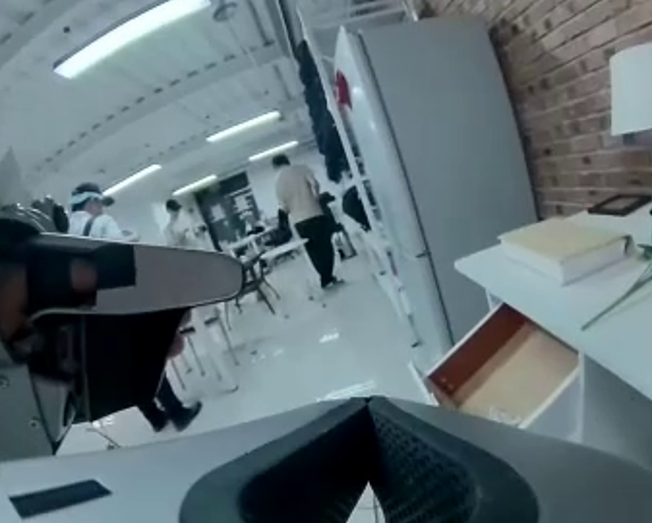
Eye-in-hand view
(1) Now determine: pixel (324, 95) or the drawer at (509, 365), which is farther from the camera?
Solution: pixel (324, 95)
(2) Now determine: pixel (256, 167) or pixel (505, 339), which is farther from the camera?
Solution: pixel (256, 167)
(3) Now determine: pixel (627, 142) or pixel (351, 322), which is farther from the camera?
Solution: pixel (351, 322)
